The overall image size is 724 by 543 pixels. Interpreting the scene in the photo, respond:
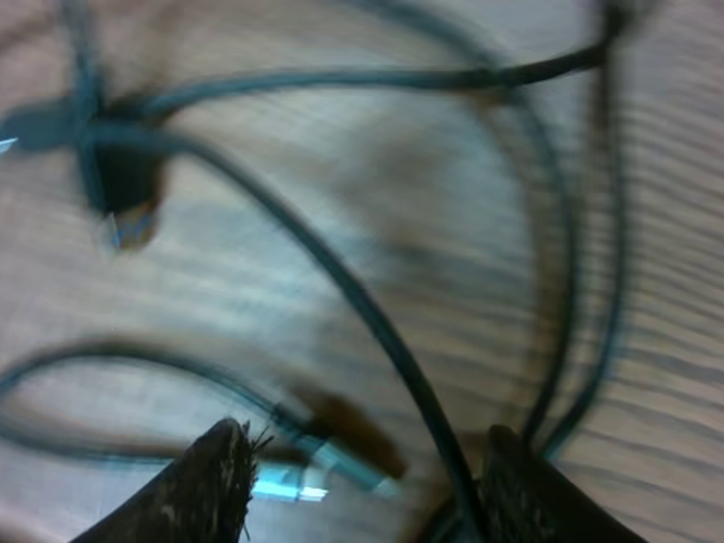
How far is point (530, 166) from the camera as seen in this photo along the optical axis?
0.425 feet

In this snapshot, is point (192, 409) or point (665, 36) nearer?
point (665, 36)

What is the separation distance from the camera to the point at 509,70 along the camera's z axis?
12.6 cm

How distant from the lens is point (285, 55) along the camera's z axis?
13.0 cm

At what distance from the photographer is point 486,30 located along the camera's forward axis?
0.125 metres

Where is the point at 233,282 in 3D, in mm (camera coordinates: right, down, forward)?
(-36, 3, 140)

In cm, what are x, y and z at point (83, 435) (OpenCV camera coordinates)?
(-8.5, 5.0, 15.0)

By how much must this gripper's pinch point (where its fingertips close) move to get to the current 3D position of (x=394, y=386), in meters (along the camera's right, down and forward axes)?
(0.008, -0.001, 0.046)

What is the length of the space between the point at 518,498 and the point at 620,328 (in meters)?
0.079

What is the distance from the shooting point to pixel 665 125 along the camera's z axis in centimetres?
12.5

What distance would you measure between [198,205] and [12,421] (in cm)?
9.0

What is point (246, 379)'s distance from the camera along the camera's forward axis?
144mm

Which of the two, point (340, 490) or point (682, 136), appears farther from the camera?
point (340, 490)

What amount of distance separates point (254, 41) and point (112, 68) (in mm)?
40

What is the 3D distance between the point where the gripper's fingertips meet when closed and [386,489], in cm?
6.0

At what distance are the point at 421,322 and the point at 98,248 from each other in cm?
9.5

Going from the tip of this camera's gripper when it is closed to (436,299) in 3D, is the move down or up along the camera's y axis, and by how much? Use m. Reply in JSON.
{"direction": "up", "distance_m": 0.027}

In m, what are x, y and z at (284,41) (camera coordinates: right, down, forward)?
(-0.020, -0.061, 0.129)

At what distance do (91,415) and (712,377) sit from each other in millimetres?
182

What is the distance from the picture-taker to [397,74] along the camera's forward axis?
0.422ft

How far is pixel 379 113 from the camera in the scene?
0.428 ft

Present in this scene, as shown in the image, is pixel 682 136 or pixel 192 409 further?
pixel 192 409

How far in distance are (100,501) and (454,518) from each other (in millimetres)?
110

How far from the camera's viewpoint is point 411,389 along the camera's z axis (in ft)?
0.462

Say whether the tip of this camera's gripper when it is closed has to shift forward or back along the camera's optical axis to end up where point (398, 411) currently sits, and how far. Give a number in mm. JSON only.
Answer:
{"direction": "forward", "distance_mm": 47}
